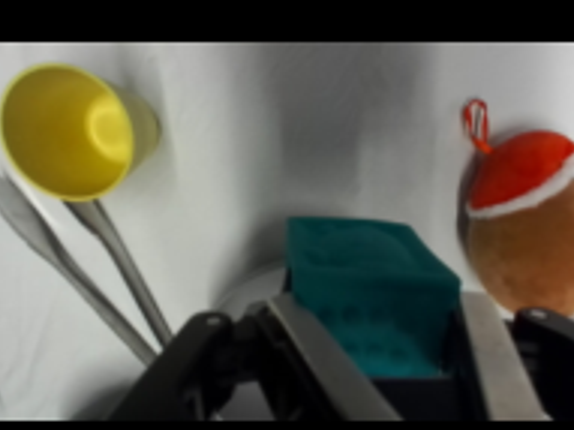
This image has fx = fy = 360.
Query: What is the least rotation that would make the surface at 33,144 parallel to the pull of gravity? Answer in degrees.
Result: about 6°
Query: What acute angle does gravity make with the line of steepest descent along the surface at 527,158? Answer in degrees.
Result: about 51°
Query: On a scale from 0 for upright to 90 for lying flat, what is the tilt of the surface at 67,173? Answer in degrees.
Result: about 6°
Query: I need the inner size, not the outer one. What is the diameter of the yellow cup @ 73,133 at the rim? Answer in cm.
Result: about 7.5cm
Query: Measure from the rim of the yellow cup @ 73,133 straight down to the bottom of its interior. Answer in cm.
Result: about 7.7cm
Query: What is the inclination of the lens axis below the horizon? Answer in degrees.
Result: about 76°
